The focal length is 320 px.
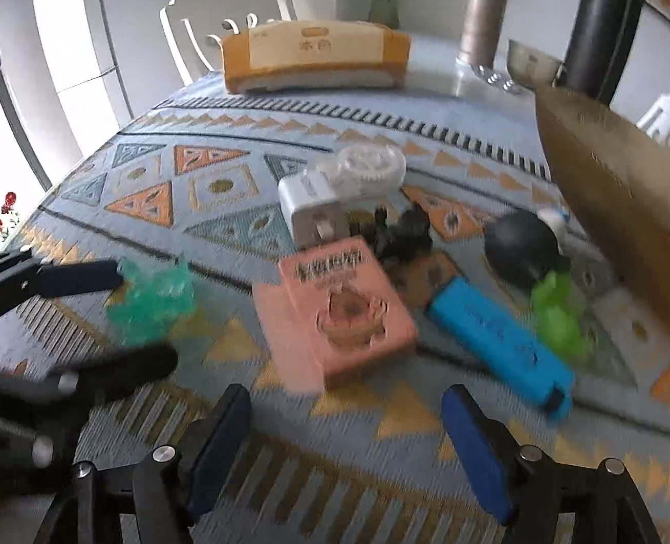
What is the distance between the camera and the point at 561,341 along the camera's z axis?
11.1 cm

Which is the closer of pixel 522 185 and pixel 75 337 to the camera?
pixel 75 337

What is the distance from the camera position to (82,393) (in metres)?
0.070

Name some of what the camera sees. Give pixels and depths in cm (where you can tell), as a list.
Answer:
- brown woven bowl (638,210)
- blue stick (499,338): 11.7 cm
- pink box (341,313): 11.7 cm
- white charger (312,205): 14.4 cm
- black ball (522,249): 12.8 cm
- green toy (558,313): 11.5 cm

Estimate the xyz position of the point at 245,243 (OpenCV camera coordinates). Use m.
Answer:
(-0.048, -0.016, 0.165)

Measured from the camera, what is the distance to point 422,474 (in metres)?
0.095

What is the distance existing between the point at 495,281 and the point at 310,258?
95 mm

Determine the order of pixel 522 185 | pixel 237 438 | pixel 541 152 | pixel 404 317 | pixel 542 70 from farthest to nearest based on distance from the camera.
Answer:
pixel 542 70 > pixel 541 152 > pixel 522 185 > pixel 404 317 > pixel 237 438

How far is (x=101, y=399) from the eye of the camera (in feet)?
0.256

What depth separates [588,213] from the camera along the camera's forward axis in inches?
5.36

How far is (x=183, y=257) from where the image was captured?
0.161 meters

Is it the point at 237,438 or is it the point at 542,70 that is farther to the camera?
the point at 542,70

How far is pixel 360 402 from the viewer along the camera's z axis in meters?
0.114

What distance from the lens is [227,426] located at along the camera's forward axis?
0.280 feet

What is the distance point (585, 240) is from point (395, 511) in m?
0.211

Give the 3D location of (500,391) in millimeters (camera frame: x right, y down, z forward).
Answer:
(71, 49, 114)

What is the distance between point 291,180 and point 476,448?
142 mm

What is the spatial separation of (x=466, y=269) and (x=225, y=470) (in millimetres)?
141
